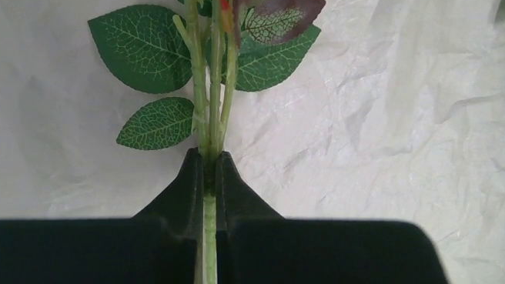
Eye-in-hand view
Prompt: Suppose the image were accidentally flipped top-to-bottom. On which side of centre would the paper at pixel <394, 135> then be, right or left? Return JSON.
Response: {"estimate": "right"}

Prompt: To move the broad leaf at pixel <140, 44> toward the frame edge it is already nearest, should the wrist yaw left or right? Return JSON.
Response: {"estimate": "right"}

